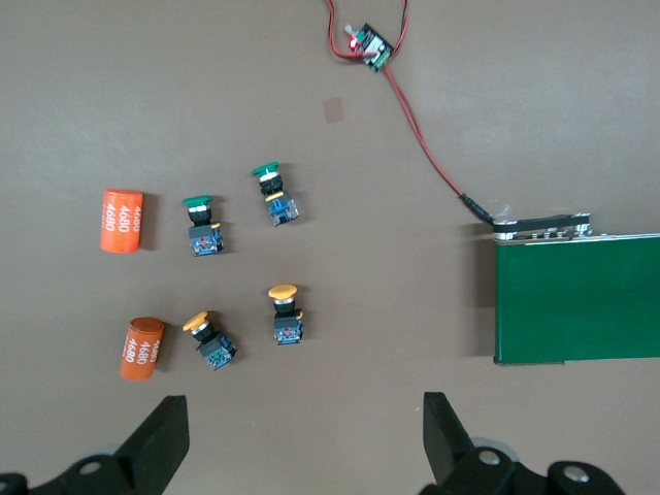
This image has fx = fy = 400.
the orange cylinder at 122,203 depth from viewpoint: 52 centimetres
the orange cylinder at 122,203 end-to-end length: 8 centimetres
